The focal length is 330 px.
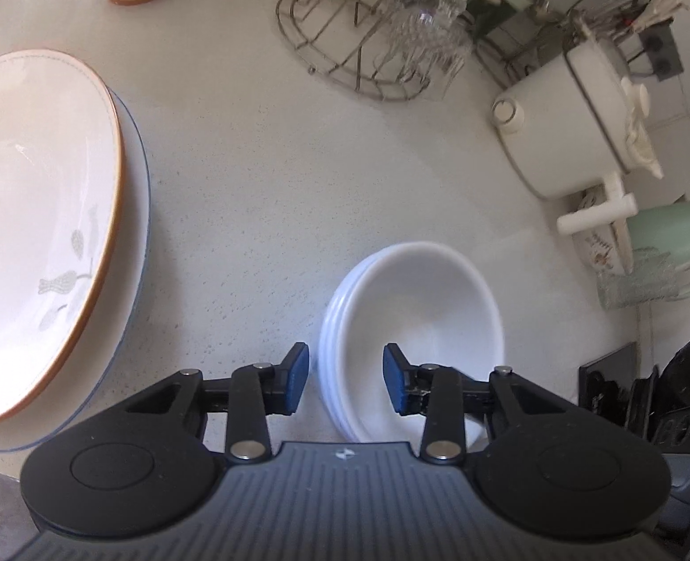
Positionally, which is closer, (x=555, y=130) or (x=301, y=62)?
(x=301, y=62)

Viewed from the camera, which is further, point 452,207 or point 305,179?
point 452,207

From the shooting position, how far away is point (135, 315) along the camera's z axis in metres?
0.14

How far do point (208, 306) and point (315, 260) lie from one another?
6.9 cm

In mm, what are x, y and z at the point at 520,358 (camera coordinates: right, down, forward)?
(172, 77, 288)

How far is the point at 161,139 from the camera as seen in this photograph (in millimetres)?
162

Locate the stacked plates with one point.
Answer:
[59, 208]

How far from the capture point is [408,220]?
244 mm

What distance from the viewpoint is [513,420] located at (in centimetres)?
6.7

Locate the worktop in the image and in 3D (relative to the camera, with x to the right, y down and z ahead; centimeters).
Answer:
(258, 195), at (-5.1, -5.0, 18.8)

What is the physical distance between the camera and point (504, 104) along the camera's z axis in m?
0.32

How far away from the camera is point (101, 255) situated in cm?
9.6

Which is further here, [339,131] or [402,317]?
[339,131]

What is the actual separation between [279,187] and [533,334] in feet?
0.94

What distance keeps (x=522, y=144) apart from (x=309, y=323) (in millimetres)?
326

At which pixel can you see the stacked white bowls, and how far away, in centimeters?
[414, 332], 19.7 centimeters

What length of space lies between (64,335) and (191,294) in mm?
77

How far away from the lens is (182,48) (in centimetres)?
17.5

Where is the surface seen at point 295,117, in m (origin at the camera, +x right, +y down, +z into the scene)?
(-0.035, -0.114, 0.211)

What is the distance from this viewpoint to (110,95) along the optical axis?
4.01 inches
